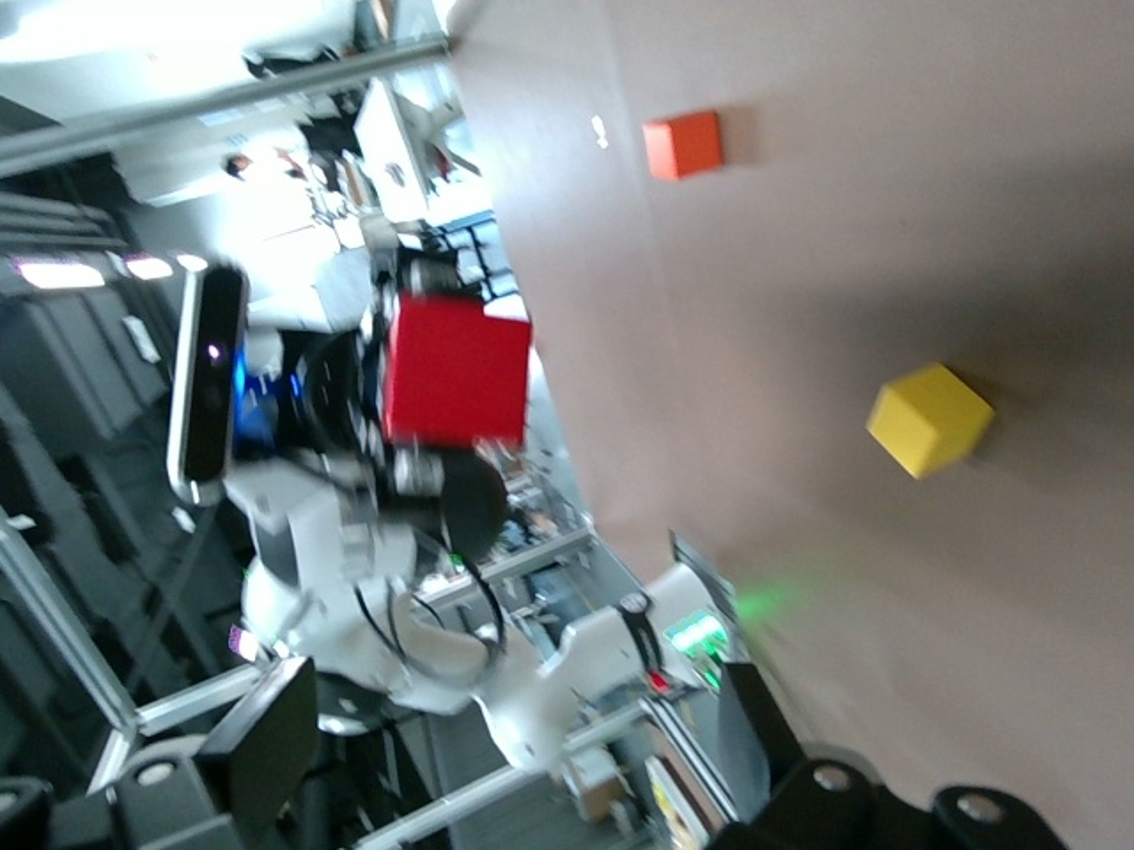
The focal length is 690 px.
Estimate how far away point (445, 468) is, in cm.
32.3
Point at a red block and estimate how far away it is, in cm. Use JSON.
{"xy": [458, 370], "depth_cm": 25.9}
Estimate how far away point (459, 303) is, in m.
0.261
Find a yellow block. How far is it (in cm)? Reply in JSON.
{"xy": [929, 418], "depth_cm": 45.0}
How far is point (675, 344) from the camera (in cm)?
89.2
